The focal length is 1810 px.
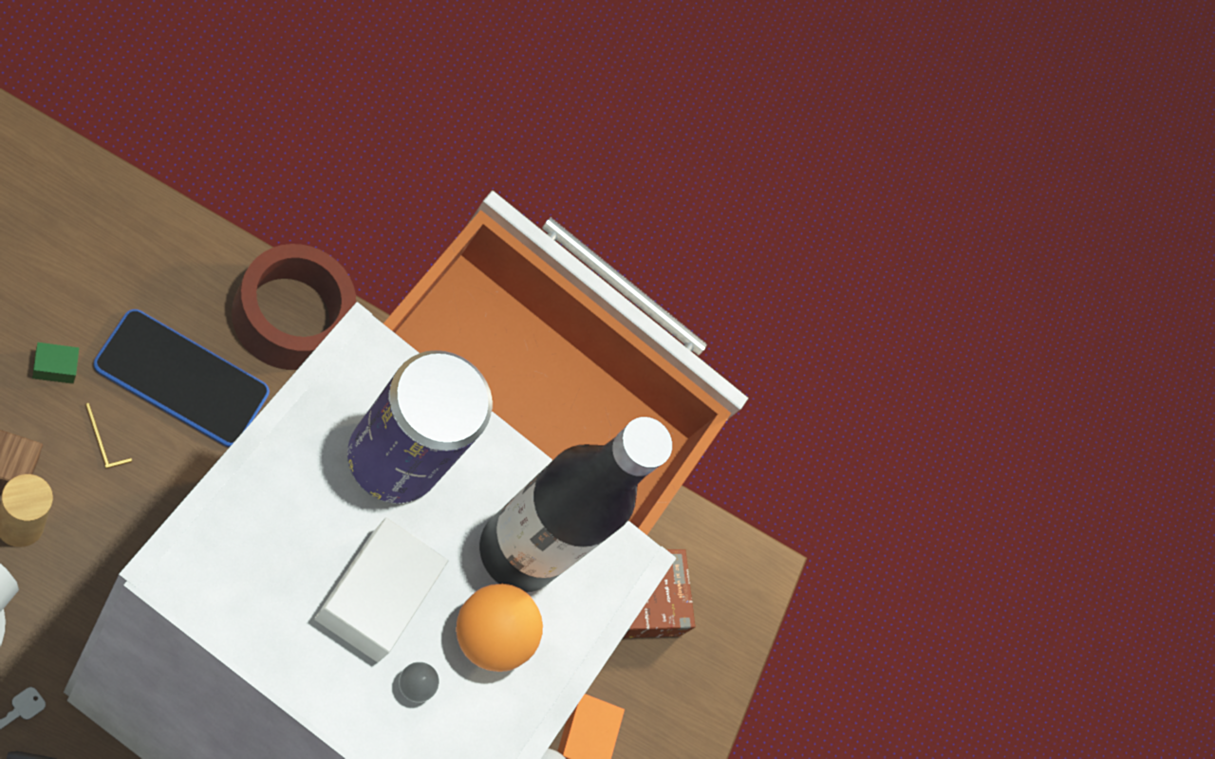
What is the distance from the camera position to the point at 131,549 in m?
1.516

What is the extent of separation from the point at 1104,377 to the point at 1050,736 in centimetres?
65.5

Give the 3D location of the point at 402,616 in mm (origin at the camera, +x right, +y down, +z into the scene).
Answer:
(-131, 152, 1158)

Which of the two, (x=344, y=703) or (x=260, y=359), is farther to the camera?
(x=260, y=359)

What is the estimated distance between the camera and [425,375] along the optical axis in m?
1.123

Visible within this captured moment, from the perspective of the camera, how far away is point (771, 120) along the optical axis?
3052 millimetres

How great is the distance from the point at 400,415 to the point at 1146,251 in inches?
95.28

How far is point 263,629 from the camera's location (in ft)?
3.788

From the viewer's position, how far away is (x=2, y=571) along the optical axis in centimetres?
134.3

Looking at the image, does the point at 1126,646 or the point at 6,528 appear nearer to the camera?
the point at 6,528

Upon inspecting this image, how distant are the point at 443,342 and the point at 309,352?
0.260 metres

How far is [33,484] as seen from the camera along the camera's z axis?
142.7 centimetres

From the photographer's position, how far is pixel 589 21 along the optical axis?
9.809ft

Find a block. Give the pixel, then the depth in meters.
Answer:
(55, 362), 1.527 meters

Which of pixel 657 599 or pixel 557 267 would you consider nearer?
pixel 557 267

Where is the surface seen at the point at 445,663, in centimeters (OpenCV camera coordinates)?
(-10.6, 18.7, 119.0)

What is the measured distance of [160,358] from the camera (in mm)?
1575

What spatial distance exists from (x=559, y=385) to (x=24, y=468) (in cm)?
44.8
